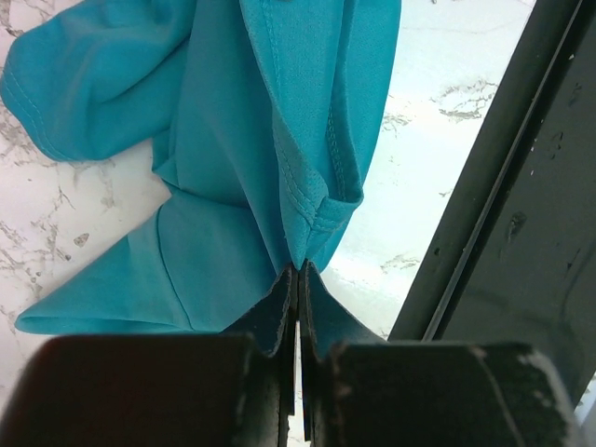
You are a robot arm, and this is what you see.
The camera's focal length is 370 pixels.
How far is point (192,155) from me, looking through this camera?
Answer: about 18.2 cm
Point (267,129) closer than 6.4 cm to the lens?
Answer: no
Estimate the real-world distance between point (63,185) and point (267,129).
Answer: about 16.0 cm
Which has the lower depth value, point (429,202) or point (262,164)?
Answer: point (262,164)
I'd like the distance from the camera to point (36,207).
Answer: about 23.3 cm
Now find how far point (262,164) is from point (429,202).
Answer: about 13.3 cm
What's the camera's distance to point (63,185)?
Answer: about 23.1 cm
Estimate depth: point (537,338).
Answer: about 25.4 cm
